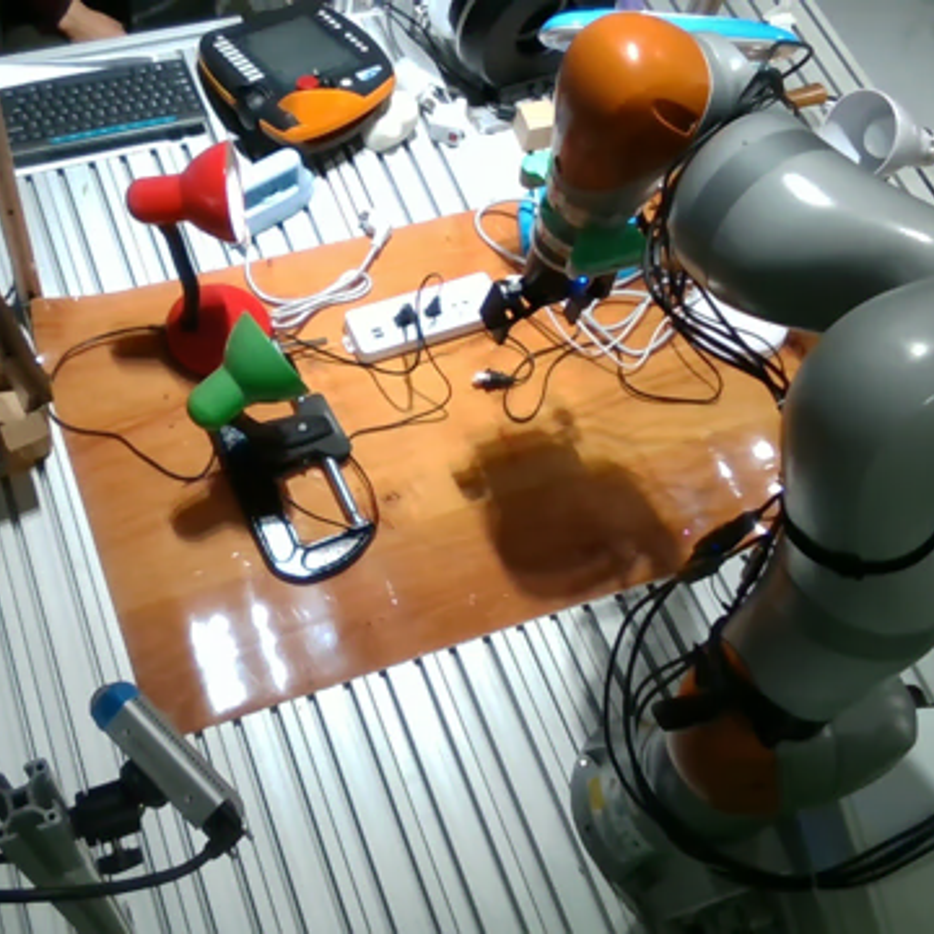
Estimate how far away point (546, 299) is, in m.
1.244
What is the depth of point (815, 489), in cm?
75.2
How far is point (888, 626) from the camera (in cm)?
82.5
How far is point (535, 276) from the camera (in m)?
1.211
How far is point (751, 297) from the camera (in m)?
0.851
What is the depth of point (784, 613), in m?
0.880
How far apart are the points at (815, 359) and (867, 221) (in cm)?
13.6
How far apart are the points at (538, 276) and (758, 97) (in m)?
0.300
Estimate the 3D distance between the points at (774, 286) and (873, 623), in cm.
24.7
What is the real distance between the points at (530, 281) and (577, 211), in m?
0.145
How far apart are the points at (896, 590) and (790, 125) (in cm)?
34.4
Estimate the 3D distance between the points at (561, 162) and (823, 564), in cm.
44.0
